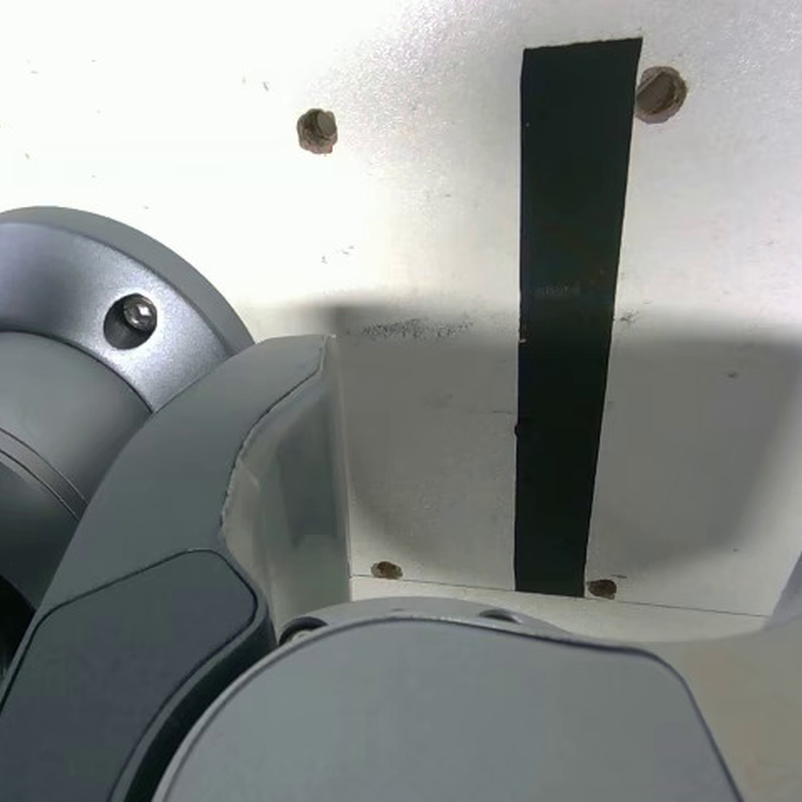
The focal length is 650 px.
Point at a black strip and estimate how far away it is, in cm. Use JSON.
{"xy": [578, 84], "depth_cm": 11.9}
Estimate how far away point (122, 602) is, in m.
0.070
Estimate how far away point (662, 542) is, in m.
0.176
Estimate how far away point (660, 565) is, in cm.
18.1
